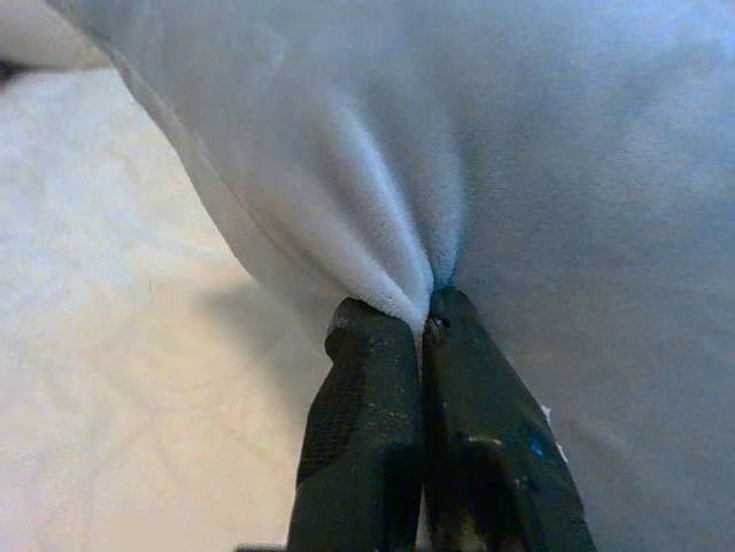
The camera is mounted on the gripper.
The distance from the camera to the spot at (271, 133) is 0.085 m.
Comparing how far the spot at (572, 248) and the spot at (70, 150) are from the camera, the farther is the spot at (70, 150).
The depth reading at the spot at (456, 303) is 0.088 m.
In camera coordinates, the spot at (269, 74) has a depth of 0.085 m.
